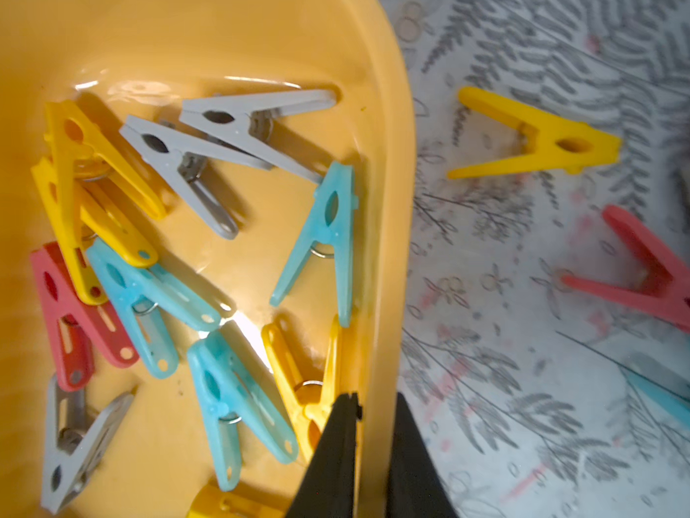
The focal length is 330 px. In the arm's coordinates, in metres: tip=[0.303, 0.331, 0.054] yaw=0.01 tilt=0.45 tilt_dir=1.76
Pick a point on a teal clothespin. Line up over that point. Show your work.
Teal clothespin: pixel (231, 397)
Going straight down, the gripper lands at: (371, 411)
Gap right in the picture ≈ -0.056 m
Gap up in the picture ≈ -0.012 m (measured parallel to the ground, though from here the point appears above the landing spot)
Picture right, in the arm's axes = (cos(yaw), sin(yaw)) = (cos(0.01), sin(0.01)) = (1.000, 0.010)
Picture up, in the arm's axes = (-sin(yaw), cos(yaw)) = (-0.010, 1.000)
Move = gap right × picture right + gap up × picture up = -0.056 × (1.000, 0.010) + (-0.012) × (-0.010, 1.000) = (-0.056, -0.013) m
Target = tip + move = (0.303, 0.331) + (-0.056, -0.013) = (0.247, 0.318) m
Length of the move = √((-0.056)² + (-0.013)²) = 0.057 m
Lined up already (within 0.02 m)? 0.057 ≥ 0.02, so no
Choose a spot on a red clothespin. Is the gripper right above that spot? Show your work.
Red clothespin: pixel (89, 325)
Going straight down, the gripper lands at: (371, 411)
Gap right in the picture ≈ -0.113 m
Gap up in the picture ≈ 0.011 m
Picture right, in the arm's axes = (cos(yaw), sin(yaw)) = (cos(0.01), sin(0.01)) = (1.000, 0.010)
Picture up, in the arm's axes = (-sin(yaw), cos(yaw)) = (-0.010, 1.000)
Move = gap right × picture right + gap up × picture up = -0.113 × (1.000, 0.010) + 0.011 × (-0.010, 1.000) = (-0.113, 0.010) m
Target = tip + move = (0.303, 0.331) + (-0.113, 0.010) = (0.190, 0.341) m
Length of the move = √((-0.113)² + 0.010²) = 0.113 m
Lined up (within 0.02 m)? 0.113 ≥ 0.02, so no
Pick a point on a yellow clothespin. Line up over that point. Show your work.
Yellow clothespin: pixel (566, 144)
Going straight down, the gripper lands at: (371, 411)
Gap right in the picture ≈ 0.064 m
Gap up in the picture ≈ 0.074 m
Picture right, in the arm's axes = (cos(yaw), sin(yaw)) = (cos(0.01), sin(0.01)) = (1.000, 0.010)
Picture up, in the arm's axes = (-sin(yaw), cos(yaw)) = (-0.010, 1.000)
Move = gap right × picture right + gap up × picture up = 0.064 × (1.000, 0.010) + 0.074 × (-0.010, 1.000) = (0.063, 0.075) m
Target = tip + move = (0.303, 0.331) + (0.063, 0.075) = (0.366, 0.406) m
Length of the move = √(0.063² + 0.075²) = 0.098 m
Lined up already (within 0.02 m)? 0.098 ≥ 0.02, so no
